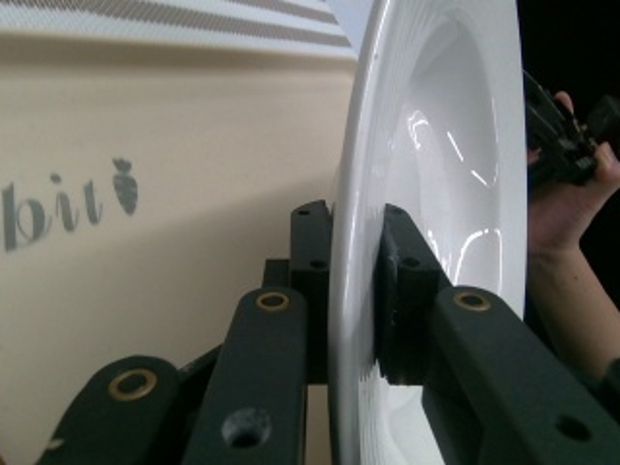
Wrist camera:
The additional distance from the camera to the spot at (258, 154), beyond the spot at (173, 268), is 6 cm.
The additional distance from the camera to the spot at (551, 55), beyond the spot at (357, 186), is 94 cm.
The additional distance from the camera to the spot at (171, 188), beyond the spot at (144, 340), is 3 cm.
The distance from the camera to the spot at (130, 51) is 15 cm.
Between the spot at (171, 188) and the spot at (357, 186), the distance is 9 cm.
